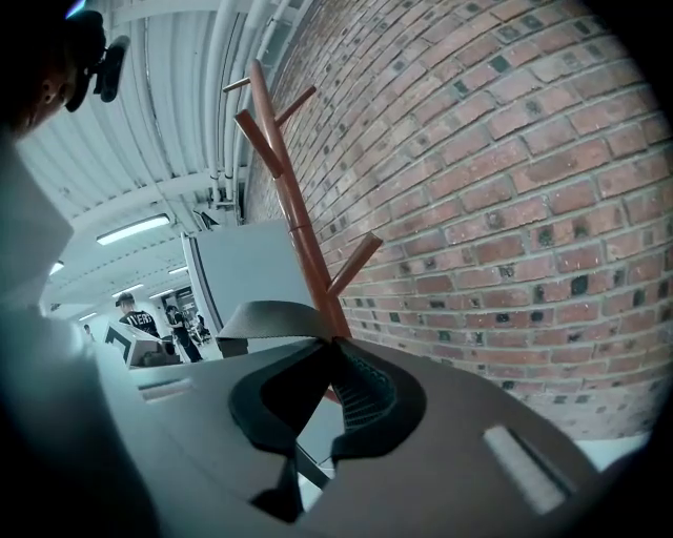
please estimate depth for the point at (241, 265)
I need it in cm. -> 62.7 centimetres
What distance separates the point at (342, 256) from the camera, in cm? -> 68.6 centimetres
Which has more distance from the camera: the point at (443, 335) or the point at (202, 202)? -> the point at (202, 202)
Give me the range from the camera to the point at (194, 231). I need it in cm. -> 274.7 centimetres
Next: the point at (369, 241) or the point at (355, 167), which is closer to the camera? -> the point at (369, 241)
